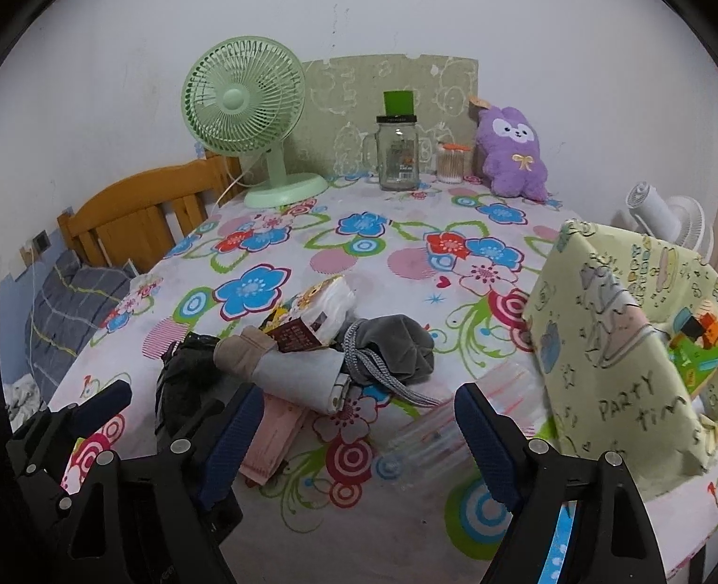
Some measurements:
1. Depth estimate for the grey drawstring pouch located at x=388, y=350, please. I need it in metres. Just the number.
0.15
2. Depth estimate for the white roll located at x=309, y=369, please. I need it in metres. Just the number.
0.16
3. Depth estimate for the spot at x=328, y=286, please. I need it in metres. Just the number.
0.18
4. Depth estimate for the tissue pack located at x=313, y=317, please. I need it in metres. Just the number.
0.16
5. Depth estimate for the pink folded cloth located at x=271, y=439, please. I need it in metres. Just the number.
0.15
